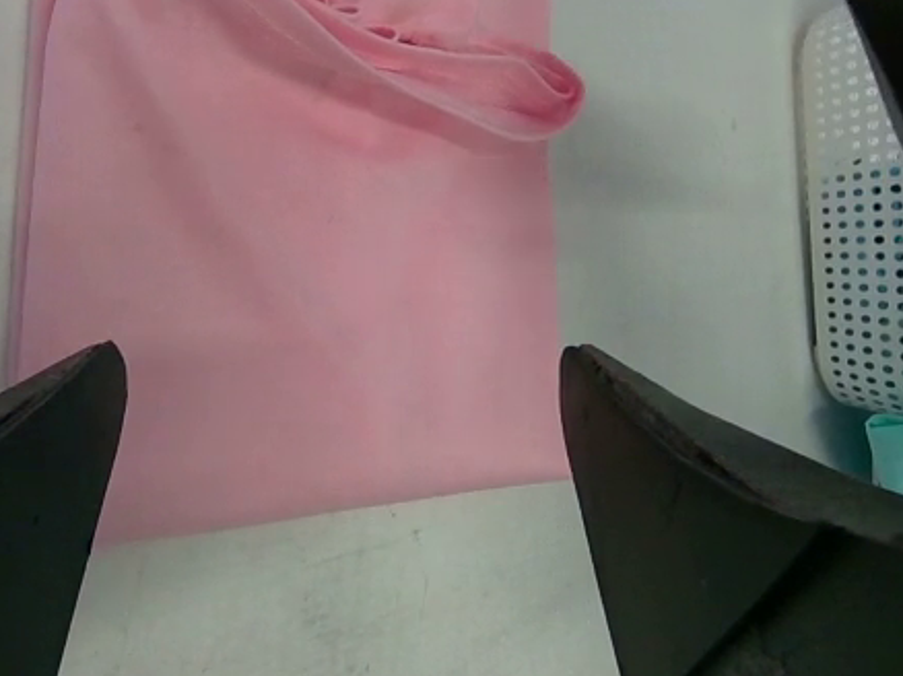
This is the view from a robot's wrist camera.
Report the distance the cloth @ (304, 97) lies ahead of the fingertips along the gripper's heading. I need it in cm. Round it.
Answer:
15 cm
Sideways, where's the cloth @ (304, 97) compared to the fingertips? I need it in cm. Round it.
Answer:
2 cm left
